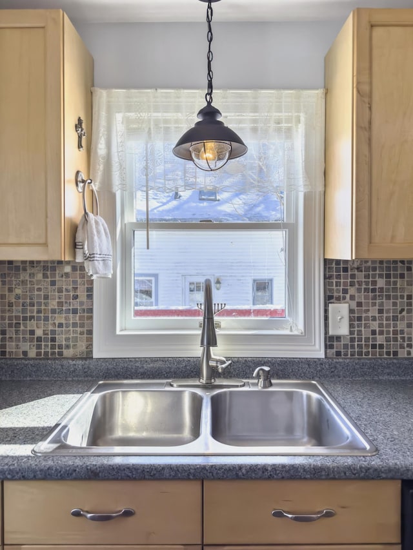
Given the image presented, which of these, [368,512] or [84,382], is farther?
[84,382]

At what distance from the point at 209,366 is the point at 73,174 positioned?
2.96 feet

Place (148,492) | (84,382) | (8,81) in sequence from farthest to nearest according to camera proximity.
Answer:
(84,382) → (8,81) → (148,492)

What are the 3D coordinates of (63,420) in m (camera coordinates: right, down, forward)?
(-0.44, 0.45, 1.19)

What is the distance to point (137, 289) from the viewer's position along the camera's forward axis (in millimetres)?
1788

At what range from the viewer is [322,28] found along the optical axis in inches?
65.7

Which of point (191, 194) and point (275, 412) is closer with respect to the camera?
point (275, 412)

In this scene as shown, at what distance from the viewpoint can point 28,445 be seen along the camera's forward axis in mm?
1046

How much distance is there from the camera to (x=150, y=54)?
1.68 meters

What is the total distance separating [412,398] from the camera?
4.61 feet

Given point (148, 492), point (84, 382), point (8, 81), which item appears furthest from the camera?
point (84, 382)

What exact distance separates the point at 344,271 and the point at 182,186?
2.59 ft

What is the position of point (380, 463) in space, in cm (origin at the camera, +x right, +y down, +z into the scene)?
(43, 47, 96)

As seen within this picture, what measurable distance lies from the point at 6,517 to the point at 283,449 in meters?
0.74

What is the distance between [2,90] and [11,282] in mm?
753

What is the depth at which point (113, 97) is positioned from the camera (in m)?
1.63

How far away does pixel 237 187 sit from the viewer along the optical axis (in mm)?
1638

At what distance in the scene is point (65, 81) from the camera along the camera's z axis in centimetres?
136

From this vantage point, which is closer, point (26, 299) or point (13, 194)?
point (13, 194)

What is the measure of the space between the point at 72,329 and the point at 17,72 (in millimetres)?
994

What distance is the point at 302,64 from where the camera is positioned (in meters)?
1.67

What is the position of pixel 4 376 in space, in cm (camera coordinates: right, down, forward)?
(-84, 42, 161)

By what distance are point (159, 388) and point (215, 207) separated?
0.83 meters
